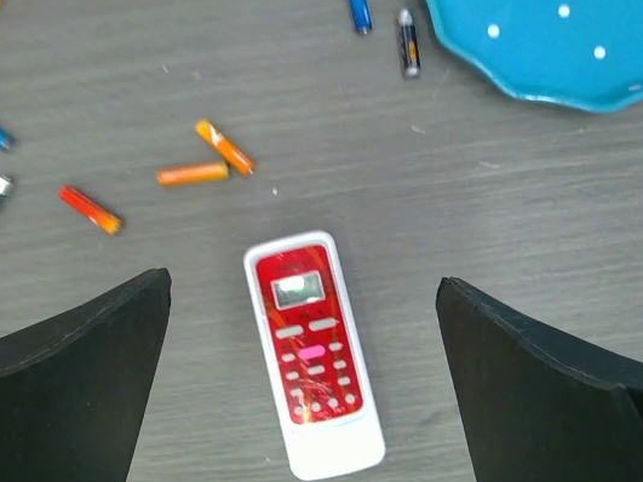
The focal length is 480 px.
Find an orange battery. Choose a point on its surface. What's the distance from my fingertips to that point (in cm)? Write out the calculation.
Where the fingertips would meet: pixel (301, 284), depth ~ 14.9 cm
Orange battery: pixel (231, 154), depth ~ 28.3 cm
Forward = object depth - fingertip depth = 28.3 - 14.9 = 13.4 cm
Right of the fingertips ~ -4.4 cm
Down from the fingertips ~ -6.1 cm
Total distance = sqrt(forward**2 + right**2 + down**2) = sqrt(13.4**2 + (-4.4)**2 + (-6.1)**2) = 15.4 cm
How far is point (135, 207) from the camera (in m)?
0.292
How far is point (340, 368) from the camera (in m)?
0.258
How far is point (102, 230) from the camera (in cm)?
29.1
